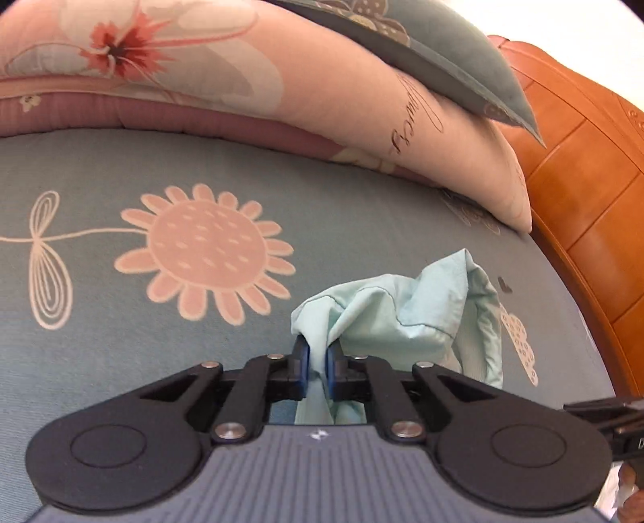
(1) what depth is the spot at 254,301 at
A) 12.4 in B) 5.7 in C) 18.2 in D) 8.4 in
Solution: D
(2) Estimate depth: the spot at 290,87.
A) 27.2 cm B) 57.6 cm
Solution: A
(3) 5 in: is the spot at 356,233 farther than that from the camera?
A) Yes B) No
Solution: A
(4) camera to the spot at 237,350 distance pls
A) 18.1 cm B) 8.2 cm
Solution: A
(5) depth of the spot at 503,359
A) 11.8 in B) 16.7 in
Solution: A
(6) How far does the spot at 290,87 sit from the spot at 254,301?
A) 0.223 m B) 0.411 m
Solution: A
